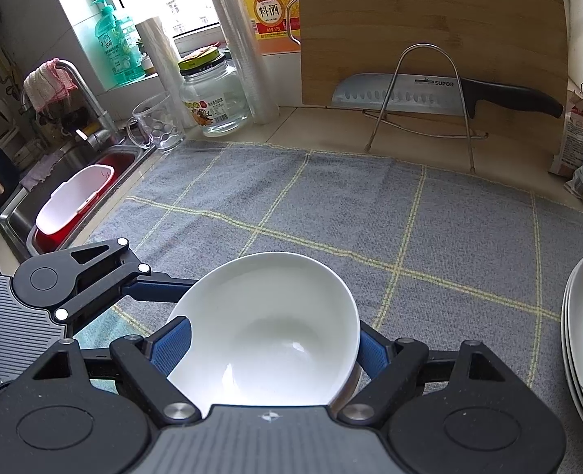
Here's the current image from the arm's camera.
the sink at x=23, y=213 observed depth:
0.708 meters
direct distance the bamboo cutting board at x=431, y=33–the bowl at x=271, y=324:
0.357 meters
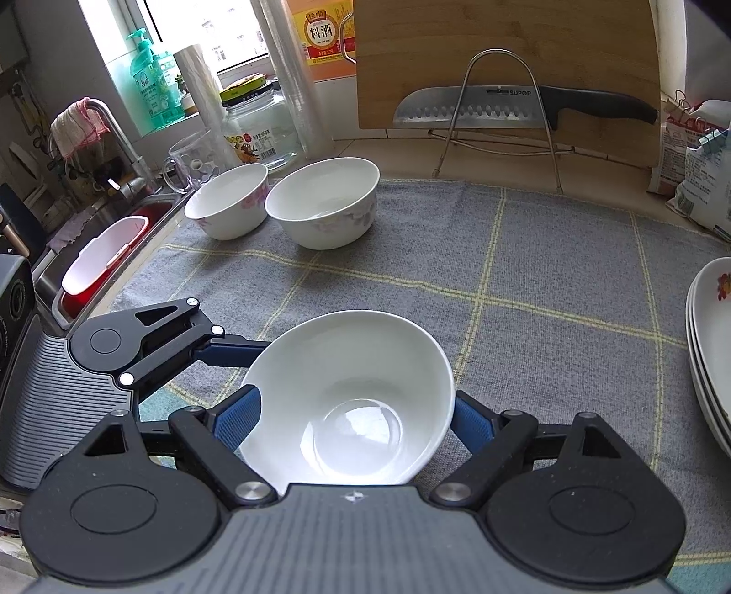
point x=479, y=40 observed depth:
0.253 meters
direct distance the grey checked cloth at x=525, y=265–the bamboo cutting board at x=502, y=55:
0.224 meters
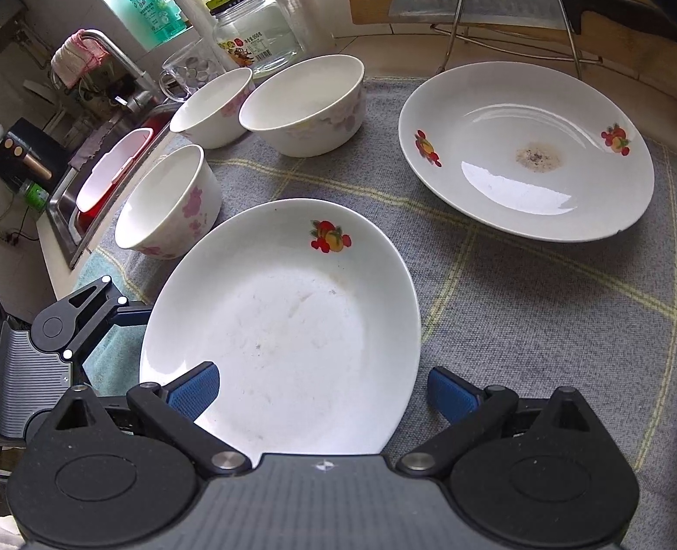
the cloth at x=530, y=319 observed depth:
0.147 meters
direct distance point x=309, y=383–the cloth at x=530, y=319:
0.124 meters
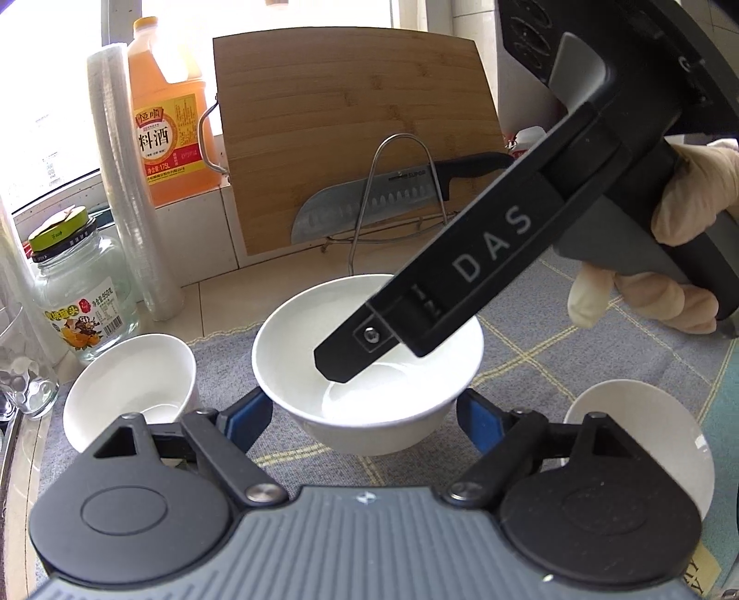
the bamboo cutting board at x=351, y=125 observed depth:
0.330 meters
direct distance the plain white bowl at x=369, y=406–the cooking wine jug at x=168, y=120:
0.362 meters
